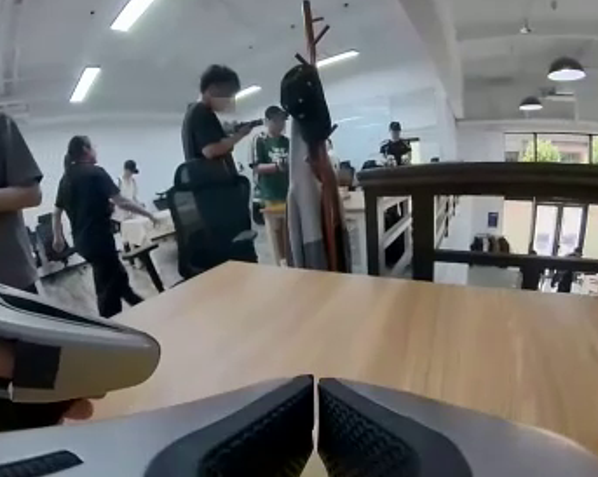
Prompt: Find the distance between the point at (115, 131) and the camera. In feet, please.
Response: It's roughly 14.0 ft from the lens.

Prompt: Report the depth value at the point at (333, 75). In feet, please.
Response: It's roughly 15.9 ft from the lens.

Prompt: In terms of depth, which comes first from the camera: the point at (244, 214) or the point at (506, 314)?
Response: Going with the point at (506, 314).

